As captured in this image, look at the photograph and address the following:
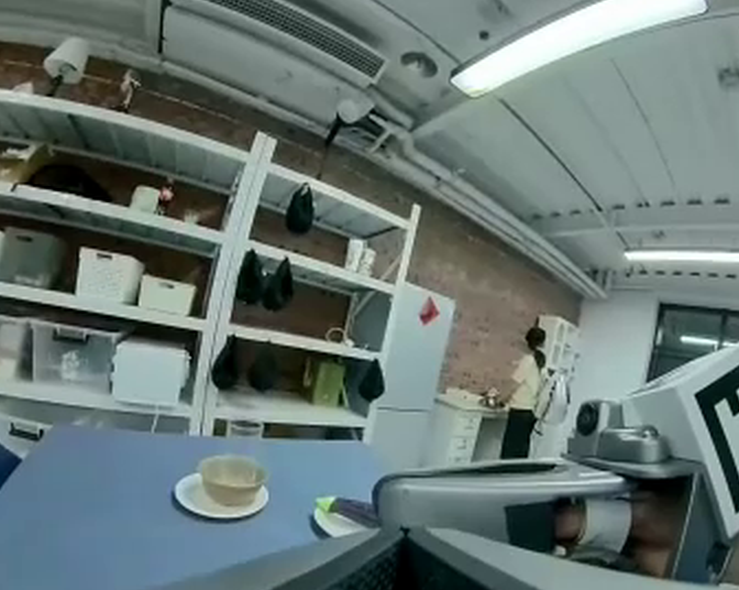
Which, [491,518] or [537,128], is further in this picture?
[537,128]

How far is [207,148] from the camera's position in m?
1.518

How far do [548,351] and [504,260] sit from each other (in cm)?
128.9

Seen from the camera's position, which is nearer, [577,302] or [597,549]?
[597,549]

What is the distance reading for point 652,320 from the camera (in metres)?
3.802

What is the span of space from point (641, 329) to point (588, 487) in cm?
537.0

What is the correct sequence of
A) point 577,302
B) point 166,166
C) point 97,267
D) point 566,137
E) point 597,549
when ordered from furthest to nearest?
point 577,302 → point 566,137 → point 166,166 → point 97,267 → point 597,549

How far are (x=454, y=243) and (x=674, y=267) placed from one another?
10.245ft

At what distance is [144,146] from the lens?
1.593 metres

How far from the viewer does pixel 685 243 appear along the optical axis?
2.802 metres

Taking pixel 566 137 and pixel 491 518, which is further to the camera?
pixel 566 137

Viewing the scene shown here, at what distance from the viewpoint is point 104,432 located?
583 millimetres

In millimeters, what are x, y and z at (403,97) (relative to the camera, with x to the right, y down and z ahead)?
(227, -1477, 2391)

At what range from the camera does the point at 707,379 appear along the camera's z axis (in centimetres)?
8.6

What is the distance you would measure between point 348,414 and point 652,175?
297.0 centimetres

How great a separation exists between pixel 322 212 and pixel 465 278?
65.58 inches

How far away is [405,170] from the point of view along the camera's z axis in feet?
8.605

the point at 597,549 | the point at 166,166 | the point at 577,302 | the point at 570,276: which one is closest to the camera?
the point at 597,549

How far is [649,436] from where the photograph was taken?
0.095 metres

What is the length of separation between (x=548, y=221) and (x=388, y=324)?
2532 millimetres

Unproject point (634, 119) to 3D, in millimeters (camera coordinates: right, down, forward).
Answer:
(1667, -1245, 1750)

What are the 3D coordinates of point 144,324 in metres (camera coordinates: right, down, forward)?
(-1.371, 0.127, 1.843)

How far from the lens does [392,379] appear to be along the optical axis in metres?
2.092
